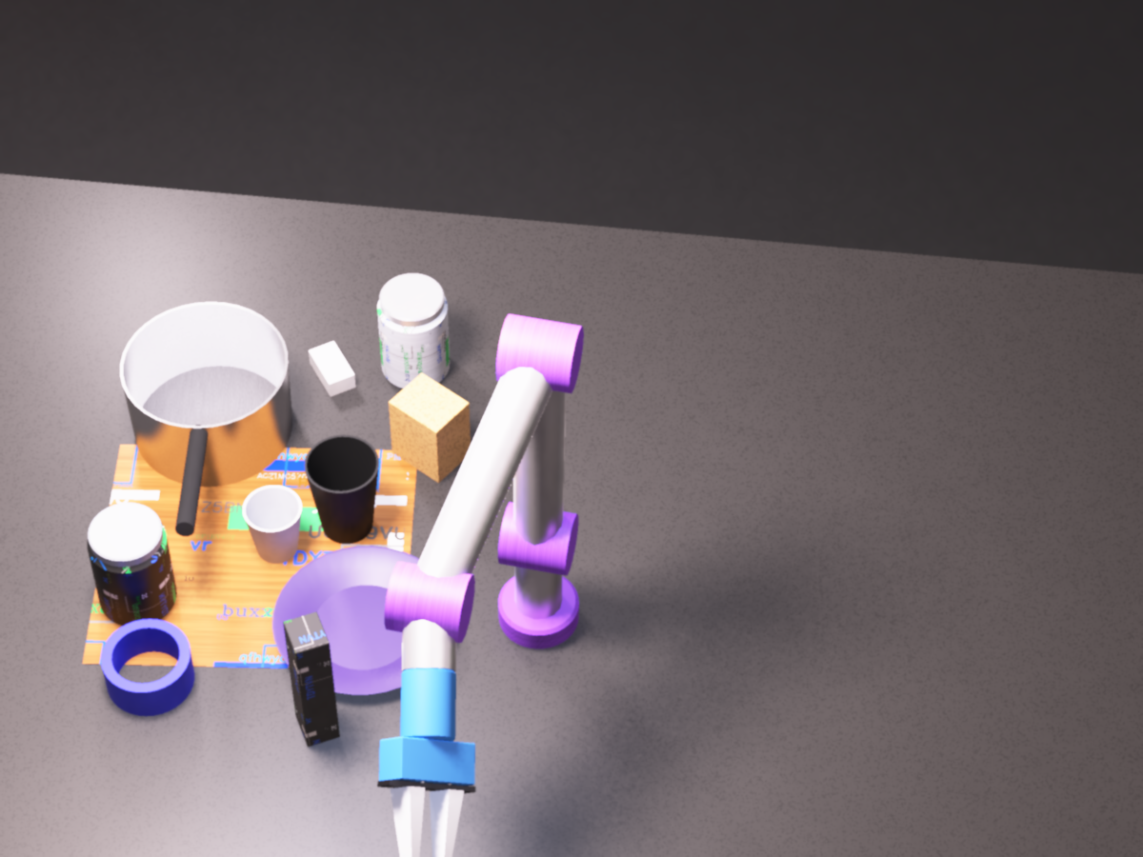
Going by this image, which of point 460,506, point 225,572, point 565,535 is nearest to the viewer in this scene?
point 460,506

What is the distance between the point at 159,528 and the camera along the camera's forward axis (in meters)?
2.888

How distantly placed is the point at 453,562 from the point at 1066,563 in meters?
0.842

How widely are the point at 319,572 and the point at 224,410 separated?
28.9 cm

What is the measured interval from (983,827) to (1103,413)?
2.063 feet

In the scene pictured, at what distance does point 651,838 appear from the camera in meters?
2.788

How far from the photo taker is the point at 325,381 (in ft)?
10.440

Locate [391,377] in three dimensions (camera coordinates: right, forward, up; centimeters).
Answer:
(-22.3, 318.5, 6.3)

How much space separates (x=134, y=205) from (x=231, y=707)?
0.816m

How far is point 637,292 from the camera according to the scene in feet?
10.839

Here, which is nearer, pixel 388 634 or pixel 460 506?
pixel 460 506

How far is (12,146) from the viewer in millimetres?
4540

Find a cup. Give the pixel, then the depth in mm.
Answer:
(344, 486), 3053 mm

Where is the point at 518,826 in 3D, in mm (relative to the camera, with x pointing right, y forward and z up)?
(-58, 2796, -434)

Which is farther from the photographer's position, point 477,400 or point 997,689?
point 477,400

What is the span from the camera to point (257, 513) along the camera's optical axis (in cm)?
301.2

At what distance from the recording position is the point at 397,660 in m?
2.928

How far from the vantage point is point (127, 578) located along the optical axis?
113.39 inches

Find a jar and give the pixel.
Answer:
(131, 564)
